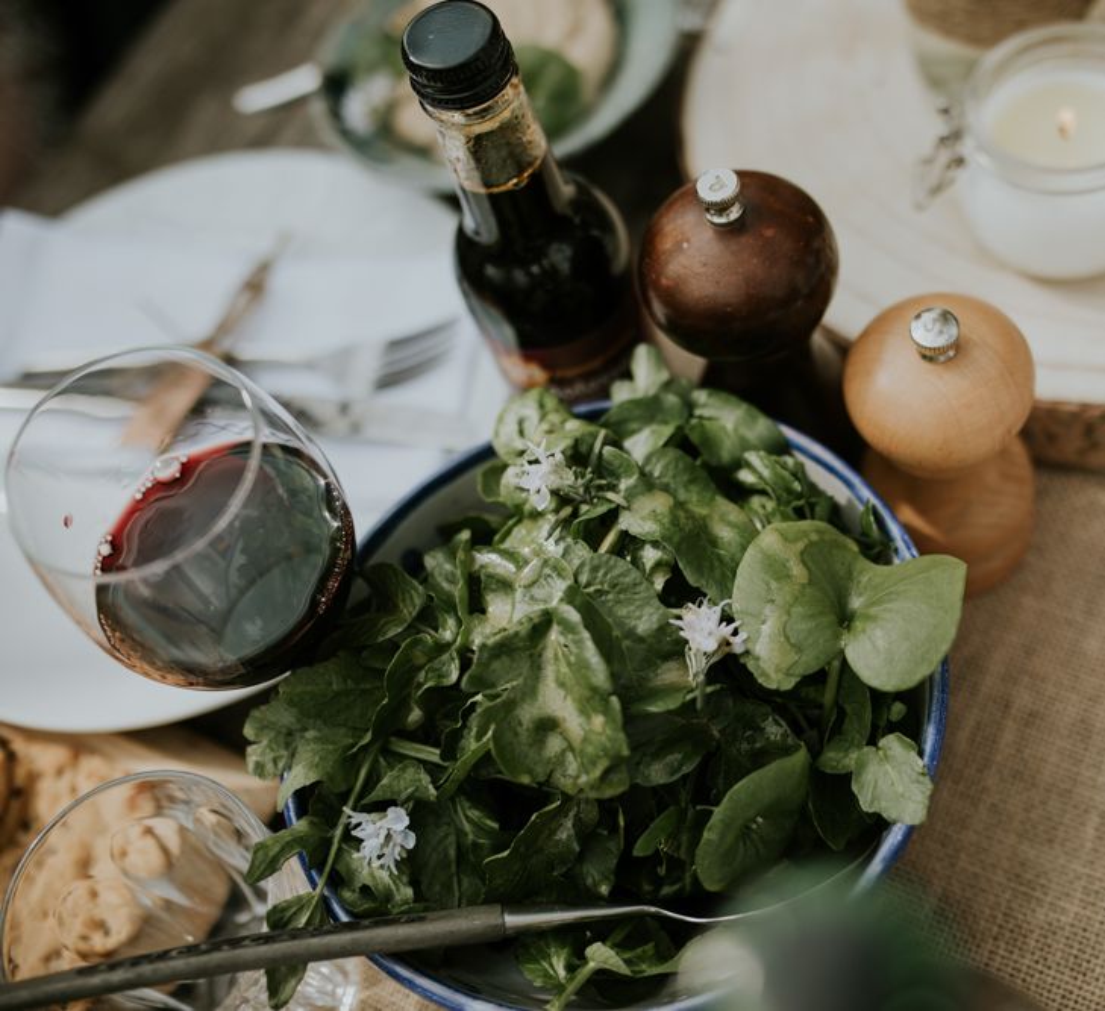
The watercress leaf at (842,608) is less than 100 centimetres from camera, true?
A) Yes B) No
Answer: A) Yes
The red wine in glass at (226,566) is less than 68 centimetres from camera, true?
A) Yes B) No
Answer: A) Yes
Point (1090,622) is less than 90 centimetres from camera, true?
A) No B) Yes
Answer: B) Yes
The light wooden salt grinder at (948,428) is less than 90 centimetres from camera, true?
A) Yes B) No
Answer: A) Yes
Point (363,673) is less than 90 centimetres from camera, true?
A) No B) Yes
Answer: B) Yes
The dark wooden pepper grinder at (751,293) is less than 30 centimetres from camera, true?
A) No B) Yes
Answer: A) No
